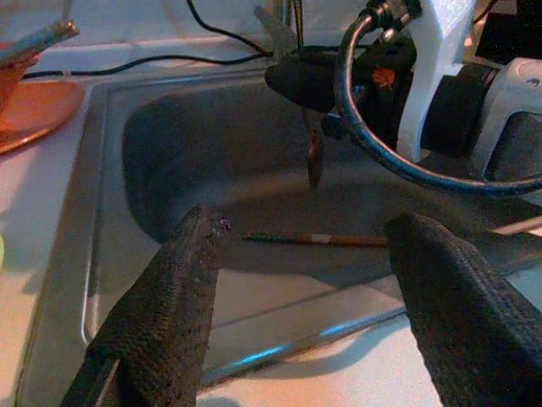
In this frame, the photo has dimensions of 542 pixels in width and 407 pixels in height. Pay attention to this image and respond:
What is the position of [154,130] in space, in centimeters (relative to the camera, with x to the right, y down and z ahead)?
(-13.8, -9.1, 40.1)

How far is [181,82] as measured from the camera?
0.439 metres

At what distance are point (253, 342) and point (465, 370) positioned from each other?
0.085 metres

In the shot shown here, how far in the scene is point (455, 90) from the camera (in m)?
0.153

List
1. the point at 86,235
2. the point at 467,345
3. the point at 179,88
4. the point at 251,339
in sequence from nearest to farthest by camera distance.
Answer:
the point at 467,345, the point at 251,339, the point at 86,235, the point at 179,88

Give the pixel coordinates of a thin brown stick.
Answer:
[321, 240]

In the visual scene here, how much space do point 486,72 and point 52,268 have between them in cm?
22.5

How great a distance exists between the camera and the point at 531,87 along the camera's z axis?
0.139 m

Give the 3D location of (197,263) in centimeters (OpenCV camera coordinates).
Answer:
(-1.7, 1.3, 7.8)

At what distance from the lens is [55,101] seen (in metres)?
0.344

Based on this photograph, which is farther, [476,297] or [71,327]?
[71,327]

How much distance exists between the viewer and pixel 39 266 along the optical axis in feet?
0.563

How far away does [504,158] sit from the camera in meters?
0.155

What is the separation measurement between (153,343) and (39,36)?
0.819 ft

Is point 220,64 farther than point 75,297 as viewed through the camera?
Yes

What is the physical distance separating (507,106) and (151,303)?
160mm

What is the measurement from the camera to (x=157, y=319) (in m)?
0.061

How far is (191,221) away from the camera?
0.090m

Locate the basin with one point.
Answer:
(229, 161)
